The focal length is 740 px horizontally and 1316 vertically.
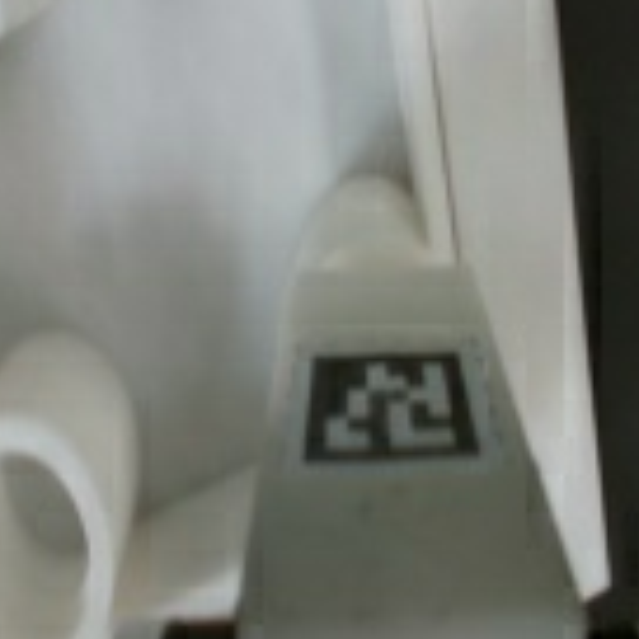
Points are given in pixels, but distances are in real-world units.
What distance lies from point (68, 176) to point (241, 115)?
0.120 ft

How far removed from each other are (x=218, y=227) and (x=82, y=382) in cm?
3.3

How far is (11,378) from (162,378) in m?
0.03

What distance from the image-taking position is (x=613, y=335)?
6.52 inches

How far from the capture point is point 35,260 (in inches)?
6.22

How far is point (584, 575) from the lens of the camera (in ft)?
0.47

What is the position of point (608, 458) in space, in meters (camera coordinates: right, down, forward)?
(0.067, 0.018, 0.171)

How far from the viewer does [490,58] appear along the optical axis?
125 millimetres

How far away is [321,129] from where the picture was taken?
15.4 cm

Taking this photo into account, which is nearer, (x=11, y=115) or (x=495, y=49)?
(x=495, y=49)

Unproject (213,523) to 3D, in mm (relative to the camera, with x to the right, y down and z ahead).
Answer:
(-23, 25, 161)

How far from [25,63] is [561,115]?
0.340ft

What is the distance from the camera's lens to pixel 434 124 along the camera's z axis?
128mm

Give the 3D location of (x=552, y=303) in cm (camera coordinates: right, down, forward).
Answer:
(4.2, -0.2, 13.3)

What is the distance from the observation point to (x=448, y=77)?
12.5 centimetres

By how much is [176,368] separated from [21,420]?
0.03 metres

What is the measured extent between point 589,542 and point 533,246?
3.6 cm

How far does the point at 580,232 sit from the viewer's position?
0.16m

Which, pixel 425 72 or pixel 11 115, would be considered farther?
pixel 11 115

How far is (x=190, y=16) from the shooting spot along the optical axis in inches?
5.87
